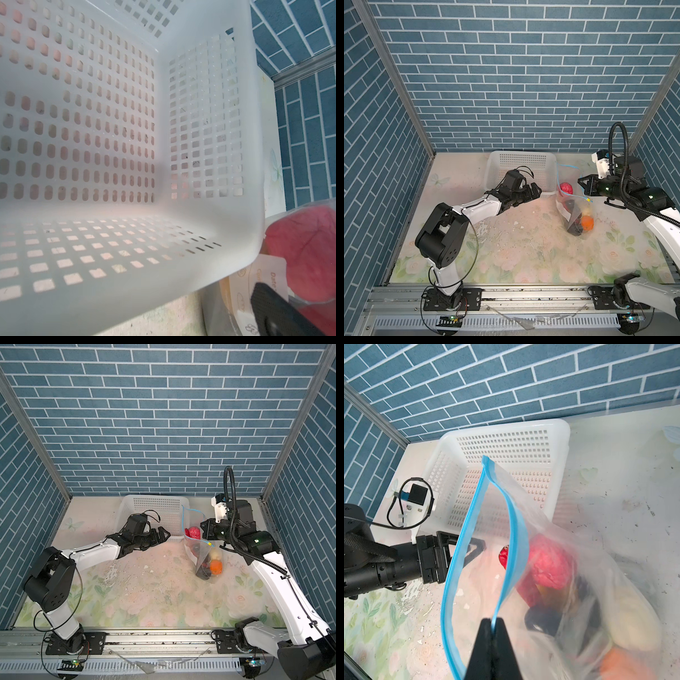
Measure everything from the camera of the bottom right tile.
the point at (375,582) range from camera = 232 millimeters.
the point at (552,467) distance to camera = 473 millimeters.
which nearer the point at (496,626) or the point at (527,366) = The point at (496,626).
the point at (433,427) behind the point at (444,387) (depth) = 163 millimeters.
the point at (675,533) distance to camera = 348 millimeters.
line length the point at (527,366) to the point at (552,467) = 223 millimeters.
